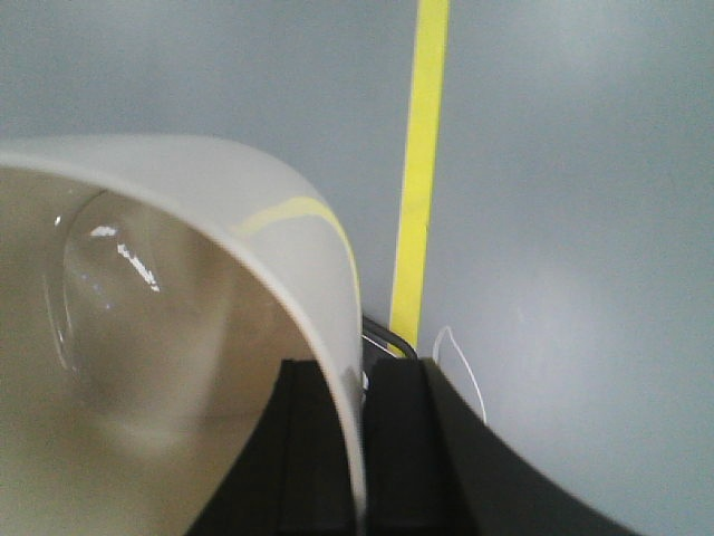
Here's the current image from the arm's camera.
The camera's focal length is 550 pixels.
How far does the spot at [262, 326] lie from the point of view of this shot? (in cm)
Approximately 19.0 centimeters
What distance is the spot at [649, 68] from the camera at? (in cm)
Approximately 103.4 centimeters
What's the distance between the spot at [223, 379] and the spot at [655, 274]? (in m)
Approximately 1.040 meters
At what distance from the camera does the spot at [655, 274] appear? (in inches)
Approximately 41.0 inches
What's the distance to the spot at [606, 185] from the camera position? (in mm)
Approximately 1045 millimeters
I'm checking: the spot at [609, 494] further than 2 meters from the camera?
Nope
